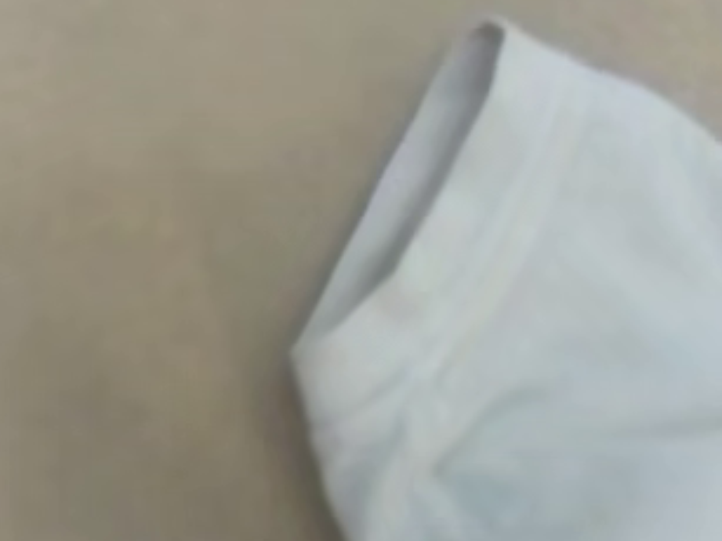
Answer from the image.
<question>For my depth test, please say which of point [90, 443] and point [483, 142] is the farther object.</question>
<answer>Probably point [483, 142].</answer>
<question>What's the distance from my viewpoint to point [553, 532]?</question>
<answer>About 18.8 centimetres.</answer>
<question>Does point [109, 504] appear closer to the camera than point [690, 5] in this picture?</question>
<answer>yes</answer>
<question>Along the viewing direction, how far away is point [563, 323]?</question>
<answer>It's 19.8 centimetres away.</answer>
